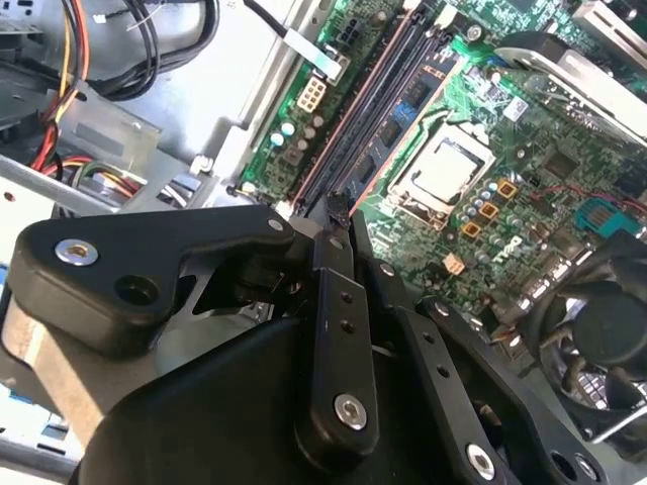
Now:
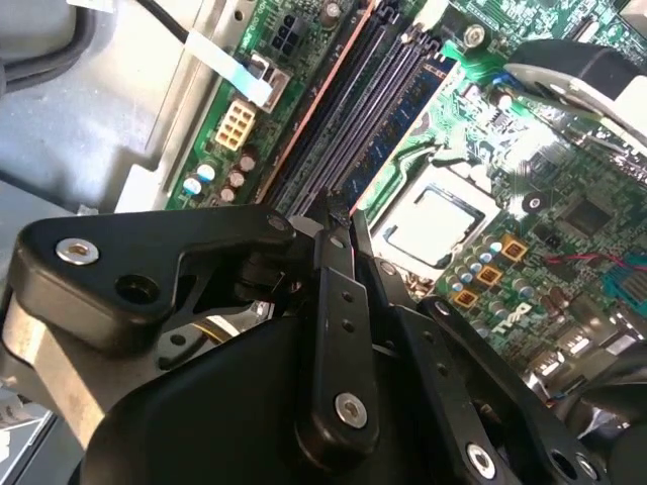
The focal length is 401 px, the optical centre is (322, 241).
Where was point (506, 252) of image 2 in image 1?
[501, 191]
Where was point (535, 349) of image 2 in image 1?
[526, 276]
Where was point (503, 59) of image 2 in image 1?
[494, 47]
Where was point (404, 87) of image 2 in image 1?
[427, 68]
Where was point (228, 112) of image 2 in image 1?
[308, 85]
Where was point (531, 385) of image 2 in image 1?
[524, 308]
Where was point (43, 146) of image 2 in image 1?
[167, 114]
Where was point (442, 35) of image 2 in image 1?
[453, 31]
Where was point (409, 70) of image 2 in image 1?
[431, 56]
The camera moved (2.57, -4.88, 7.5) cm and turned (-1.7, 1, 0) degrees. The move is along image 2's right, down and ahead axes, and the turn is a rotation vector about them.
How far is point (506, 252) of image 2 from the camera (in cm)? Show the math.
In image 1: (501, 191)
Lens distortion: small
Without the rotation = (501, 191) rotated by (1.7, -1, 0) degrees = (493, 179)
Disparity in y = 179 - 252 = -73 px
Pixels from centre = 179 - 241 = -62 px
Depth = (focal length * move down - pixels from centre * move ahead) / disparity = (401 * (-4.88) - (-62) * 7.5) / (-73) = (-1956.88 - (-465)) / (-73) = -1491.88 / (-73) = 20.4 cm
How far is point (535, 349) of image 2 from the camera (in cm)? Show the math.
In image 1: (526, 276)
Lens distortion: small
Without the rotation = (526, 276) rotated by (1.7, -1, 0) degrees = (517, 264)
Disparity in y = 264 - 349 = -85 px
Pixels from centre = 264 - 241 = 23 px
Depth = (focal length * move down - pixels from centre * move ahead) / disparity = (401 * (-4.88) - 23 * 7.5) / (-85) = (-1956.88 - 172.5) / (-85) = -2129.38 / (-85) = 25.1 cm
